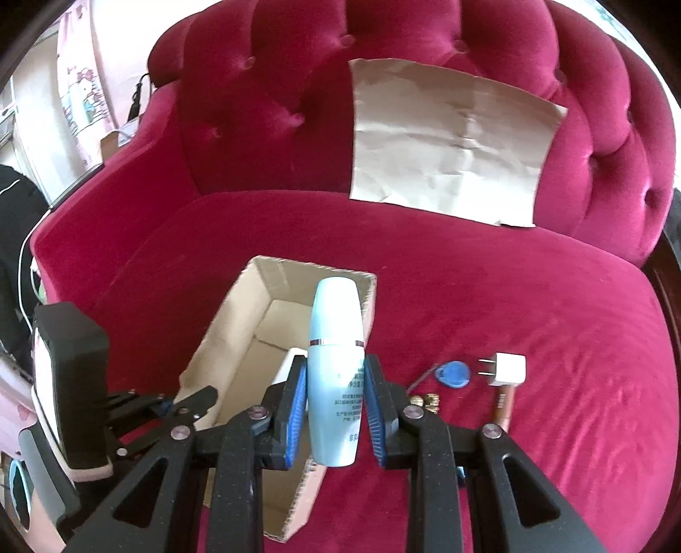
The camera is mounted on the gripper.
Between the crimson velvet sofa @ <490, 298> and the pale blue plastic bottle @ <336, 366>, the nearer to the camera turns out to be the pale blue plastic bottle.
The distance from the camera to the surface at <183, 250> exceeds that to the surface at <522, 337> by 15.3 centimetres.
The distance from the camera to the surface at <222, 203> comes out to 46.5 centimetres.
